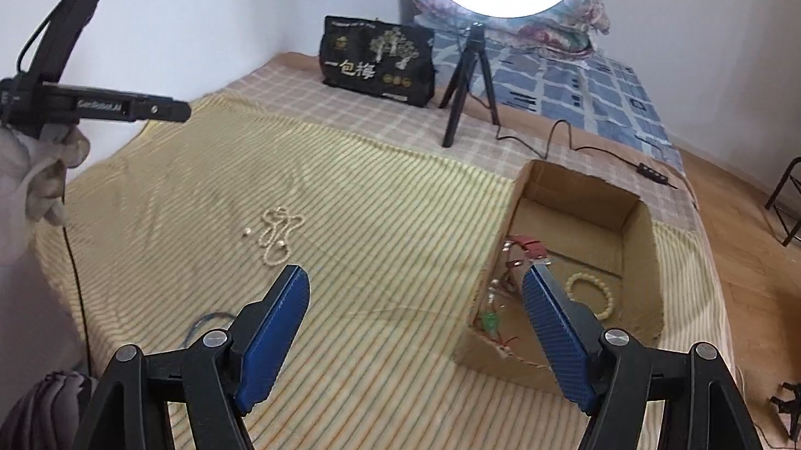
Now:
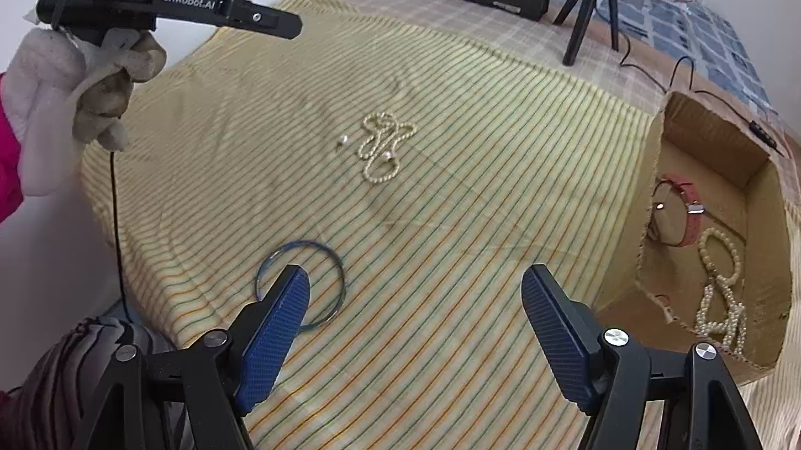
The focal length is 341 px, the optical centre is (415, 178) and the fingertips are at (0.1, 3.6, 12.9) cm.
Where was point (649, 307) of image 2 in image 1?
[490, 352]
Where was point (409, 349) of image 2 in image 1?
[301, 391]
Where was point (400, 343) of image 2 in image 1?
[294, 388]
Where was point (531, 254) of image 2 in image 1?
[397, 314]
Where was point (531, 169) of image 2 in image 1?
[399, 245]
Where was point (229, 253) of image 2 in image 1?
[164, 323]
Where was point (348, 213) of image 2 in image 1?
[252, 290]
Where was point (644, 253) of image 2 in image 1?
[496, 307]
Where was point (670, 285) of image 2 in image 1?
[525, 329]
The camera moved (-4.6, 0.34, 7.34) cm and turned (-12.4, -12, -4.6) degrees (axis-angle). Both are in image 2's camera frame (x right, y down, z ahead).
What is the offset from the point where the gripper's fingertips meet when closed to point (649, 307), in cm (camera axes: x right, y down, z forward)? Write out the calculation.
Same point in image 1: (490, 352)
Lens distortion: too large to triangulate
Depth by eye: about 15.4 cm
Right of the camera: about 13.7 cm
Down from the camera: about 7.5 cm
From the fingertips = (right, down, depth) - fingertips = (13.7, 7.5, 15.4) - (0.1, 3.6, 12.9) = (13.6, 3.9, 2.5) cm
If I closed now, would that point be between the fingertips? no
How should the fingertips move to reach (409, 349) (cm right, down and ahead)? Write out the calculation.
Same point in image 1: (301, 391)
Lens distortion: too large to triangulate
Depth by eye: about 19.7 cm
Right of the camera: about -0.4 cm
Down from the camera: about 10.8 cm
From the fingertips = (right, down, depth) - fingertips = (-0.4, 10.8, 19.7) - (0.1, 3.6, 12.9) = (-0.5, 7.2, 6.8) cm
If I closed now, would that point be between the fingertips? no
